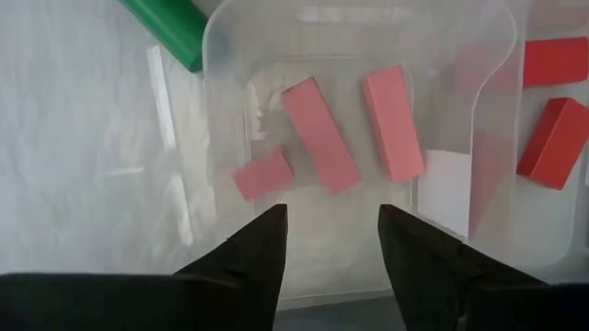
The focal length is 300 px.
If this photo were rotated 180 degrees, which would then sit nearer the bottom edge, the pink block at x=307, y=110 or the red block at x=557, y=58?
Answer:
The red block.
To check whether a tray fits between them, you run a ruler from the pink block at x=307, y=110 toward the red block at x=557, y=58. Which way in the picture does it point, right or left?
Answer:
Right.
